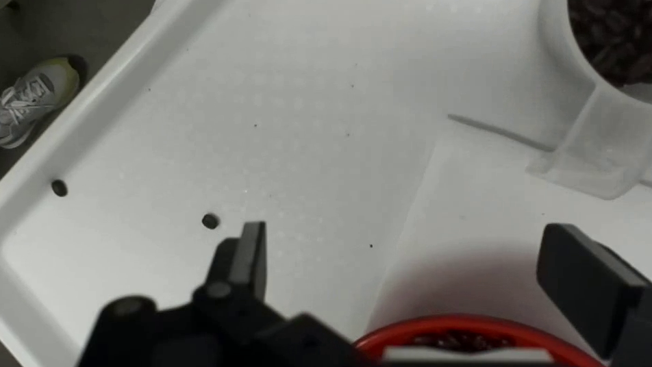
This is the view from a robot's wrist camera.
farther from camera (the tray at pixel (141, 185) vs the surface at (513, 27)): the tray at pixel (141, 185)
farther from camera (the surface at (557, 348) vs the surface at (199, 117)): the surface at (199, 117)
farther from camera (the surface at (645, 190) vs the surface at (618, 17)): the surface at (645, 190)
